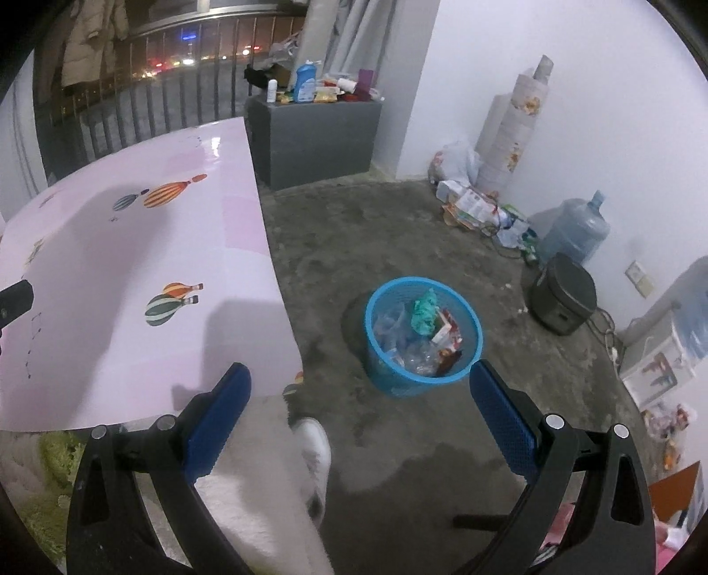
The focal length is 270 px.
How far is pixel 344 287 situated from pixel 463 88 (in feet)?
3.980

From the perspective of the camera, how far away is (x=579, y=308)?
0.728 meters

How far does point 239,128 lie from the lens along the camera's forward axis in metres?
0.433

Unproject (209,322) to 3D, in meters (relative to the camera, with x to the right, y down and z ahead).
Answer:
(-0.114, 0.022, 0.180)

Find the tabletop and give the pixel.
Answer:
(111, 274)

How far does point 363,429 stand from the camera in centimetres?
58.0

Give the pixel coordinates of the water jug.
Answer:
(575, 230)

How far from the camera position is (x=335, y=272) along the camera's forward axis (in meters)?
0.872

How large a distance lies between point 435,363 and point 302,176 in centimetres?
101.6

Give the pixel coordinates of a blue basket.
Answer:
(474, 319)

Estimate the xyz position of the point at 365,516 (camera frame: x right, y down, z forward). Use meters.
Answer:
(0.007, 0.490, 0.448)

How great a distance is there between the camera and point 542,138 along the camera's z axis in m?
0.994

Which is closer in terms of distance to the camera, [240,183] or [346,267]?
[240,183]

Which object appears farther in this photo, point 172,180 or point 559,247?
point 559,247

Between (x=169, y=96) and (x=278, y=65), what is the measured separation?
1.110 metres

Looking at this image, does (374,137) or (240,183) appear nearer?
(240,183)

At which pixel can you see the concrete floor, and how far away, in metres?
[398,239], 1.036 metres

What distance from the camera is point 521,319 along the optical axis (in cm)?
89.1

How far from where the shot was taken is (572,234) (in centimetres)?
91.9

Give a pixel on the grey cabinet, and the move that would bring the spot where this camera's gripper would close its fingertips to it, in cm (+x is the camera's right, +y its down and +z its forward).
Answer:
(314,137), offset (-20.6, -70.9, 90.4)

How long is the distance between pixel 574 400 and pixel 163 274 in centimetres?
113.1

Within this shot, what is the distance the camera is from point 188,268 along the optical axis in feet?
0.676
